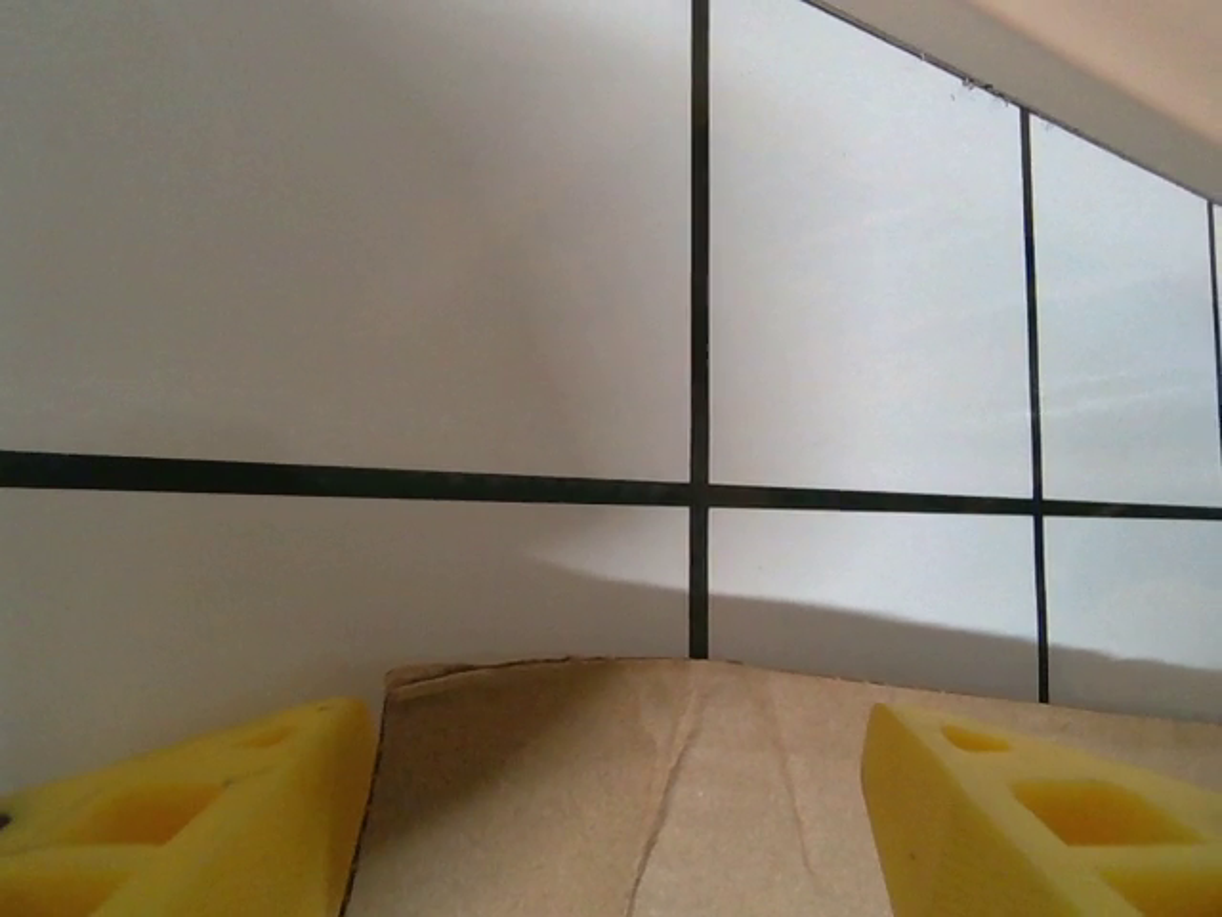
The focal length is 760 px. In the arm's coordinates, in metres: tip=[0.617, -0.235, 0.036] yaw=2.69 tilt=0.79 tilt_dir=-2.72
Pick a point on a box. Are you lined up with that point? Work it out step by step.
Box: at (631, 784)
Spot straight below the gripper: (546, 710)
Gap right in the picture ≈ 0.015 m
Gap up in the picture ≈ -0.013 m
Picture right, in the arm's axes = (cos(yaw), sin(yaw)) = (cos(2.69), sin(2.69)) = (-0.900, 0.436)
Picture up, in the arm's axes = (-sin(yaw), cos(yaw)) = (-0.436, -0.900)
Move = gap right × picture right + gap up × picture up = 0.015 × (-0.900, 0.436) + (-0.013) × (-0.436, -0.900) = (-0.008, 0.018) m
New position = tip + move = (0.617, -0.235) + (-0.008, 0.018) = (0.609, -0.217) m
Length of the move = √((-0.008)² + 0.018²) = 0.01970 m
Lined up (within 0.02 m)? 0.01970 < 0.02, so yes
